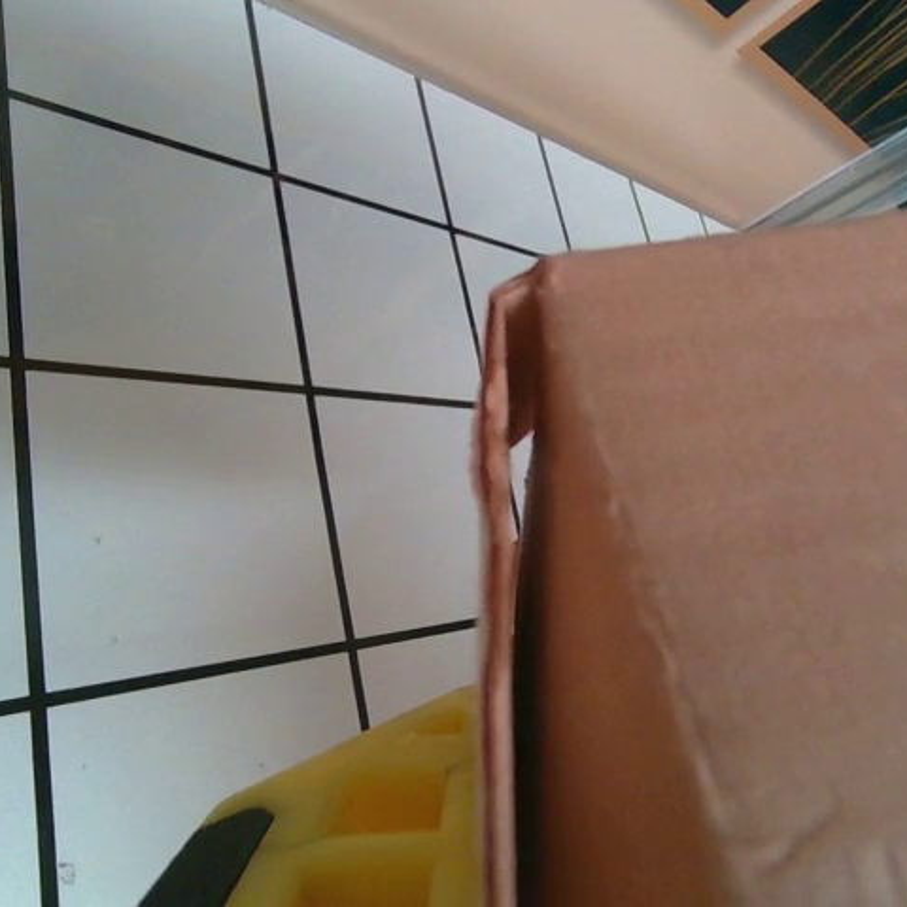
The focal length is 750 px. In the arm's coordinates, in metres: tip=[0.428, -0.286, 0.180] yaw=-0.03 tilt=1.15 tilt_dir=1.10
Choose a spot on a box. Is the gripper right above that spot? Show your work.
Box: pixel (800, 613)
Where the gripper would land: (85, 804)
Offset right in the picture ≈ -0.019 m, ignoring height (the point only appears right of the landing spot because of the viewpoint)
Offset up in the picture ≈ 0.000 m
Picture right, in the arm's axes = (cos(yaw), sin(yaw)) = (cos(-0.03), sin(-0.03)) = (1.000, -0.030)
Picture up, in the arm's axes = (-sin(yaw), cos(yaw)) = (0.030, 1.000)
Move = offset right × picture right + offset up × picture up = -0.019 × (1.000, -0.030) + 0.000 × (0.030, 1.000) = (-0.019, 0.001) m
Goal = tip + move = (0.428, -0.286) + (-0.019, 0.001) = (0.409, -0.285) m
Length of the move = √((-0.019)² + 0.001²) = 0.019 m
Lined up (within 0.02 m)? 0.019 < 0.02, so yes
